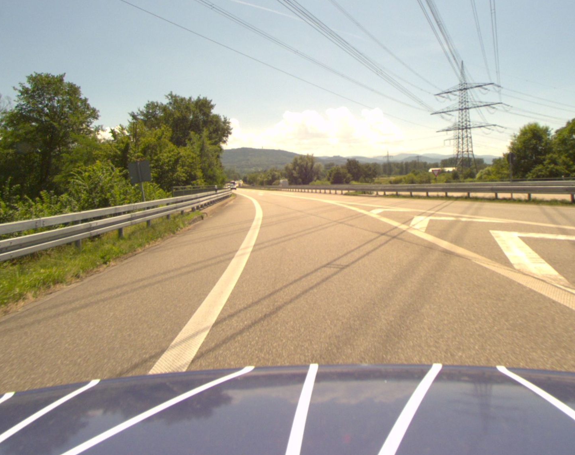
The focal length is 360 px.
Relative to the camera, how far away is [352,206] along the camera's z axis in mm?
20845

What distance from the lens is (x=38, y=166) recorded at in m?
45.2

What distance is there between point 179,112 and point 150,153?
72.6 feet

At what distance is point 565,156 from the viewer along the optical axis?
151 feet

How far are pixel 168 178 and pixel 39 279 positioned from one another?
2547 centimetres

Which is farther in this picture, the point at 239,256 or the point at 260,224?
the point at 260,224

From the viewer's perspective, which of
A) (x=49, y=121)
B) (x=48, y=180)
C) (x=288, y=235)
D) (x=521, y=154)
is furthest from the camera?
(x=521, y=154)

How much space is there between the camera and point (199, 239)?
11.4 metres

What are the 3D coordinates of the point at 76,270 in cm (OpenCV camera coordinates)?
(-388, 75, 722)

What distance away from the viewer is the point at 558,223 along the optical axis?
31.1 feet

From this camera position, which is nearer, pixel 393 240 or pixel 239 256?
pixel 239 256

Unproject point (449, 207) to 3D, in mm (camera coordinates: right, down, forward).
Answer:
(7488, -951, 16207)

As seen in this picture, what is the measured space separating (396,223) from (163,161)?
878 inches

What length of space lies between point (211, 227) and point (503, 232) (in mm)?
9839

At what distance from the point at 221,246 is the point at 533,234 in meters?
7.84

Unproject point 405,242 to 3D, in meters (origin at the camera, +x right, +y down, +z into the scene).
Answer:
(2.85, 0.33, 8.64)

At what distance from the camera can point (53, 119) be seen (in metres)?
43.0

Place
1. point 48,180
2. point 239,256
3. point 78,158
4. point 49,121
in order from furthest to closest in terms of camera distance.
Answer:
point 48,180
point 49,121
point 78,158
point 239,256

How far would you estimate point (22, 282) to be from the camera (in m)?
6.55

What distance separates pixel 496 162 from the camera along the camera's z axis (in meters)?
59.3

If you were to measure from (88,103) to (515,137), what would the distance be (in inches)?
2326

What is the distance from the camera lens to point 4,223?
1124 centimetres

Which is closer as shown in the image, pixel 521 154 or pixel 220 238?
pixel 220 238
